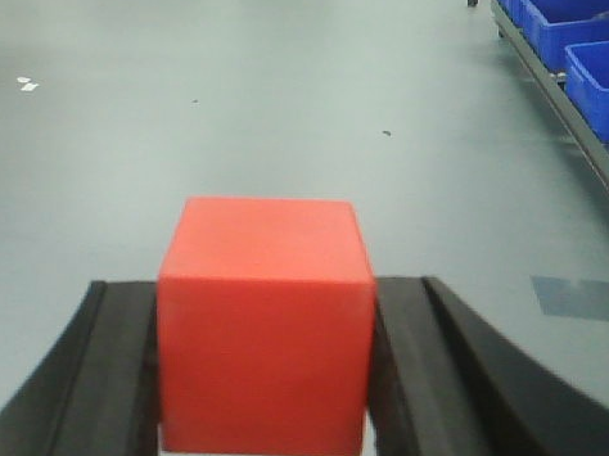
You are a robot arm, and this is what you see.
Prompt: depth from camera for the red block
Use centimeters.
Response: 10.2

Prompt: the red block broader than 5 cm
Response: Nope

